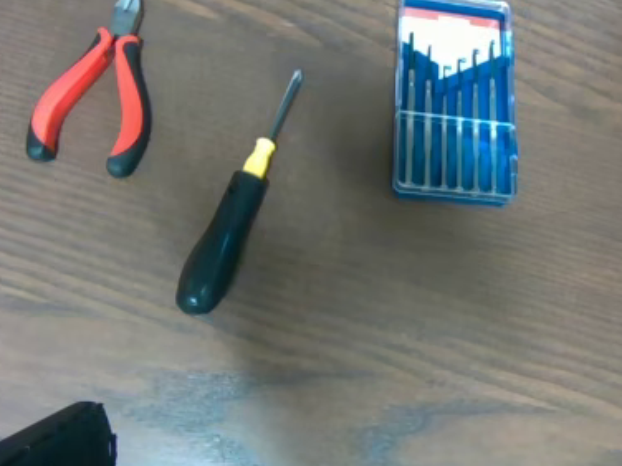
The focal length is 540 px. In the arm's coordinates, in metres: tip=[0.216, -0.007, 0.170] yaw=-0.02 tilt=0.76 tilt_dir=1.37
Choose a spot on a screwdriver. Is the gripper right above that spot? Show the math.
Screwdriver: at (232, 230)
Where the gripper would land: (310, 413)
Error right in the image: about -0.044 m
Error up in the image: about 0.088 m
Image right, in the arm's axes = (cos(yaw), sin(yaw)) = (cos(-0.02), sin(-0.02)) = (1.000, -0.020)
Image up, in the arm's axes = (-sin(yaw), cos(yaw)) = (0.020, 1.000)
Move = error right * image right + error up * image up = -0.044 * (1.000, -0.020) + 0.088 * (0.020, 1.000) = (-0.042, 0.089) m
New position = tip + move = (0.216, -0.007) + (-0.042, 0.089) = (0.174, 0.082) m
Distance to move = sqrt((-0.042)^2 + 0.089^2) = 0.098 m
Lined up (within 0.02 m)? 0.098 >= 0.02, so no
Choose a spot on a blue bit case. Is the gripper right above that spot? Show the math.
Blue bit case: at (455, 96)
Where the gripper would land: (310, 413)
Error right in the image: about 0.076 m
Error up in the image: about 0.181 m
Image right, in the arm's axes = (cos(yaw), sin(yaw)) = (cos(-0.02), sin(-0.02)) = (1.000, -0.020)
Image up, in the arm's axes = (-sin(yaw), cos(yaw)) = (0.020, 1.000)
Move = error right * image right + error up * image up = 0.076 * (1.000, -0.020) + 0.181 * (0.020, 1.000) = (0.080, 0.179) m
New position = tip + move = (0.216, -0.007) + (0.080, 0.179) = (0.296, 0.172) m
Distance to move = sqrt(0.080^2 + 0.179^2) = 0.196 m
Lined up (within 0.02 m)? 0.196 >= 0.02, so no
